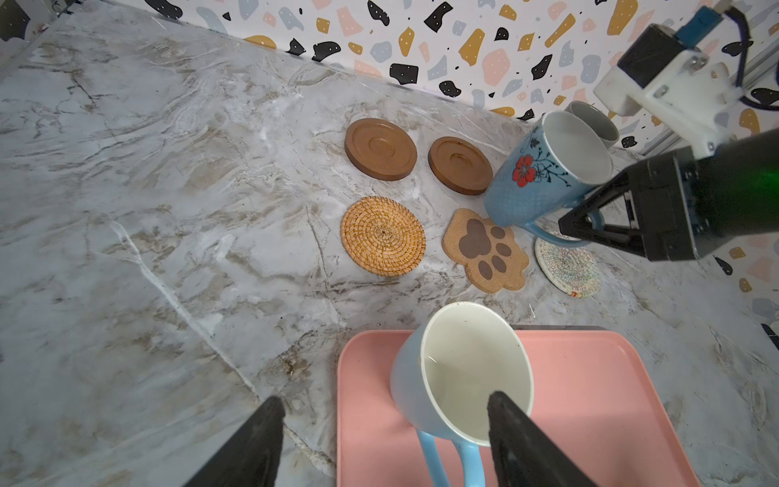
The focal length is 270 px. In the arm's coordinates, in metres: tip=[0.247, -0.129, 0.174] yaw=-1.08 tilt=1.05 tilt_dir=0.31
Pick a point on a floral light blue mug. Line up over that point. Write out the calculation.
Floral light blue mug: at (545, 176)
Spot straight below the gripper: (326, 424)
Offset right in the image ≈ 0.160 m
Offset up in the image ≈ 0.178 m
Image right, in the arm's axes = (cos(yaw), sin(yaw)) = (cos(-1.08), sin(-1.08)) = (0.471, -0.882)
Image up, in the arm's axes = (-sin(yaw), cos(yaw)) = (0.882, 0.471)
Move = offset right × image right + offset up × image up = 0.160 × (0.471, -0.882) + 0.178 × (0.882, 0.471) = (0.232, -0.057) m
Goal = tip + move = (0.247, -0.129) + (0.232, -0.057) = (0.479, -0.186) m
Length of the move = √(0.232² + (-0.057)²) = 0.239 m
Lined up already (within 0.02 m)? 0.239 ≥ 0.02, so no
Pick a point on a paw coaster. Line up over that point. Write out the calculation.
Paw coaster: at (484, 250)
Spot straight below the gripper: (326, 424)
Offset right in the image ≈ 0.186 m
Offset up in the image ≈ 0.186 m
Image right, in the arm's axes = (cos(yaw), sin(yaw)) = (cos(-1.08), sin(-1.08)) = (0.471, -0.882)
Image up, in the arm's axes = (-sin(yaw), cos(yaw)) = (0.882, 0.471)
Move = offset right × image right + offset up × image up = 0.186 × (0.471, -0.882) + 0.186 × (0.882, 0.471) = (0.252, -0.076) m
Goal = tip + move = (0.247, -0.129) + (0.252, -0.076) = (0.499, -0.205) m
Length of the move = √(0.252² + (-0.076)²) = 0.263 m
Lined up already (within 0.02 m)? 0.263 ≥ 0.02, so no
